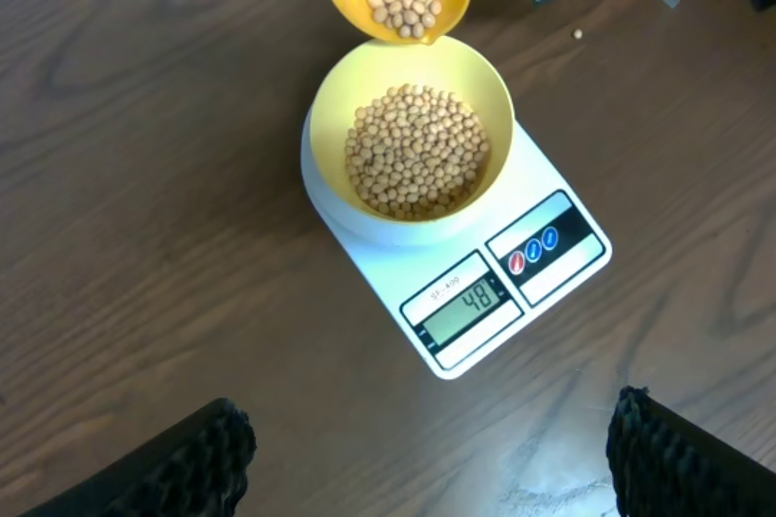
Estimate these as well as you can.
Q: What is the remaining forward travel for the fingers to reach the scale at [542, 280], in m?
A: 0.210 m
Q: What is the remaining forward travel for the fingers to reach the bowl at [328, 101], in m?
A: 0.224 m
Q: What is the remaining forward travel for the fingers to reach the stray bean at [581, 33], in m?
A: 0.337 m
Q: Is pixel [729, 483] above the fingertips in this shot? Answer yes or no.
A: no
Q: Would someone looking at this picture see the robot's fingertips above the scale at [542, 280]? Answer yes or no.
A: no
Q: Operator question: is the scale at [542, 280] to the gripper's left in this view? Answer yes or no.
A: no
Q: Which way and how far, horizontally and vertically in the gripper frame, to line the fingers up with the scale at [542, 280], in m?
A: right 0.077 m, down 0.082 m
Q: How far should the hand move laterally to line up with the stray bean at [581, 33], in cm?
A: right 12.0 cm
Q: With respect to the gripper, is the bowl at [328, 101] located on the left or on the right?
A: left
